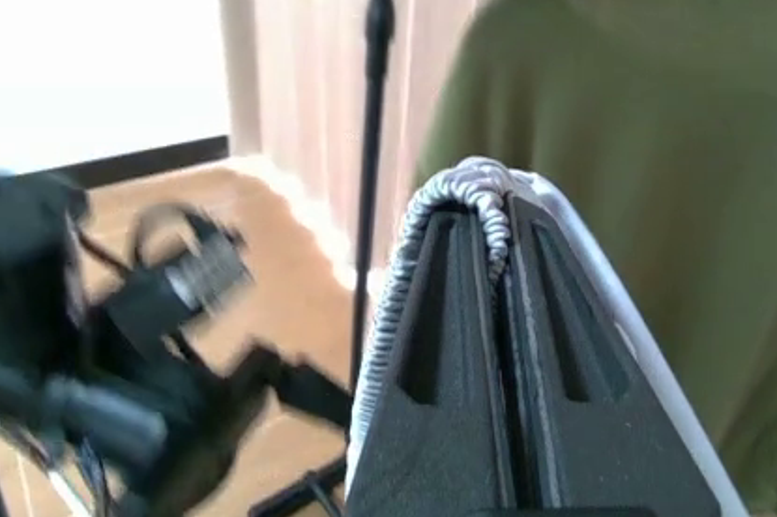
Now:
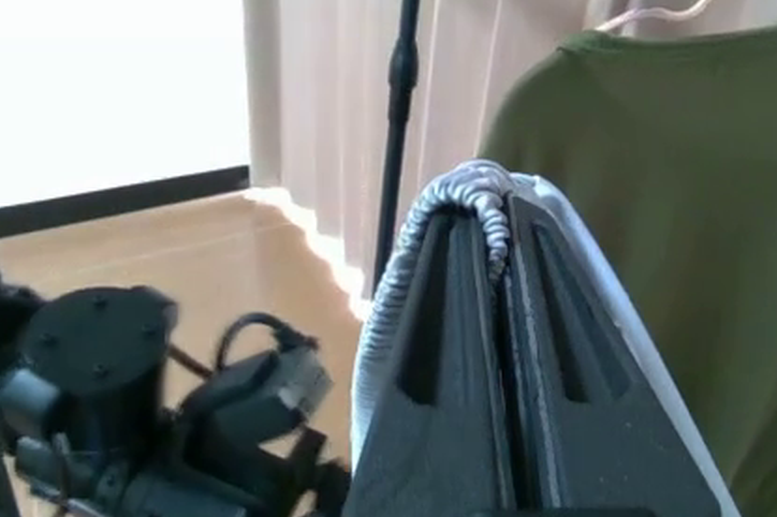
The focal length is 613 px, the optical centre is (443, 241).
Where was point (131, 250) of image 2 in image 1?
[111, 224]
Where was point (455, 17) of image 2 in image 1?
out of view
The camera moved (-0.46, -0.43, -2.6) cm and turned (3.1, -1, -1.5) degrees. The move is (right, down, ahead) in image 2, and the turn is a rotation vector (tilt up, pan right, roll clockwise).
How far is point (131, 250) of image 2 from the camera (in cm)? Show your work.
Same point in image 1: (111, 224)
Lens distortion: small
Corrected for the turn = (111, 224) rotated by (-3.1, 1, 1.5) degrees = (125, 249)
Parallax in x = 125 - 131 = -6 px, too small to triangulate
Estimated depth ≈ 163.7 cm
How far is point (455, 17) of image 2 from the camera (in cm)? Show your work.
Same point in image 1: out of view, so can't triangulate
Estimated depth ≈ 77.5 cm
